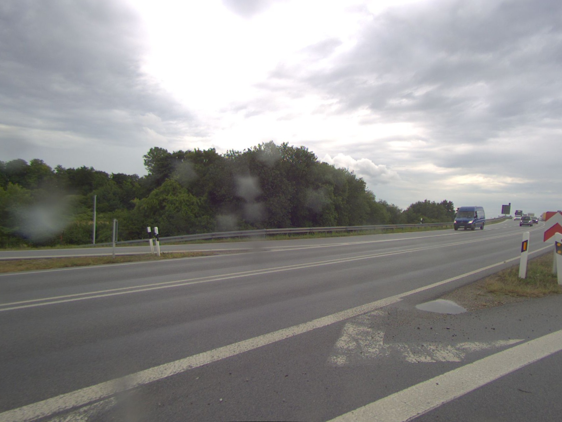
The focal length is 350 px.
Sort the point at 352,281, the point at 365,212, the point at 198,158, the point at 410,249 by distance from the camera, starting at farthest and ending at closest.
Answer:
the point at 365,212
the point at 198,158
the point at 410,249
the point at 352,281

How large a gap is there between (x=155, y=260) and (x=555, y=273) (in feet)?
34.7

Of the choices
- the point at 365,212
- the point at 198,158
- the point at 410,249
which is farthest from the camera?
the point at 365,212

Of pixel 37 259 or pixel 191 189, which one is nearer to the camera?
pixel 37 259

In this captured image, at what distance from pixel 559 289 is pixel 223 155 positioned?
31750mm

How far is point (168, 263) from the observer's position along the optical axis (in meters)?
10.0

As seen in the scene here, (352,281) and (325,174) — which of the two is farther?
(325,174)

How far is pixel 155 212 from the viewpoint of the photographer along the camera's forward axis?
34.0 metres

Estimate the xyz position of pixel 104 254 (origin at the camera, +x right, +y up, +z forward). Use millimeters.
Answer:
(-6078, -1438, 11640)

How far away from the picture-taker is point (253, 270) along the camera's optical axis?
870 cm

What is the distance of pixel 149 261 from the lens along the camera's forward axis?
1026 centimetres

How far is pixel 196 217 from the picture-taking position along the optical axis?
3042cm

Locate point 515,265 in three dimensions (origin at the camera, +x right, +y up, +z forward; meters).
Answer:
(5.72, -1.28, 8.69)

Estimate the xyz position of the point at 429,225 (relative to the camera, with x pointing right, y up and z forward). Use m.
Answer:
(16.87, -1.57, 40.21)

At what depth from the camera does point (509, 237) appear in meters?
8.90

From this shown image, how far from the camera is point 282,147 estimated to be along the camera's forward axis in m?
40.7

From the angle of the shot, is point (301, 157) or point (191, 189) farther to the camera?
point (301, 157)

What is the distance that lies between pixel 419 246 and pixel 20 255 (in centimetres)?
1562

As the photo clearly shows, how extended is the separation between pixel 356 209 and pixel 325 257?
41.5 metres

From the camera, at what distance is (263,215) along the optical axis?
3731cm

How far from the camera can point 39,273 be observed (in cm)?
821

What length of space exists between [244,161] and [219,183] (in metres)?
3.39

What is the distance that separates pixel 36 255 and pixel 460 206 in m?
41.9
